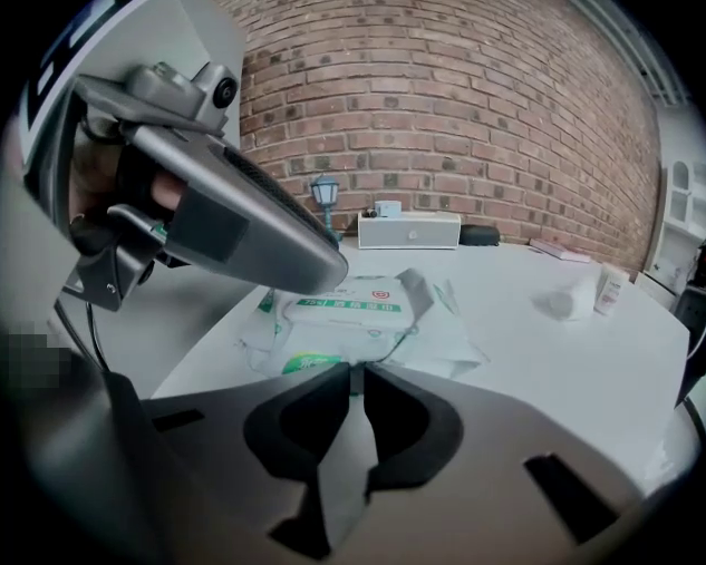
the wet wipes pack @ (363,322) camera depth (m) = 0.110
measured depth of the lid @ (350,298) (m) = 0.136
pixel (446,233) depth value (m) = 0.353
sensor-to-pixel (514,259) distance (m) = 0.318
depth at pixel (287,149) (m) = 0.407
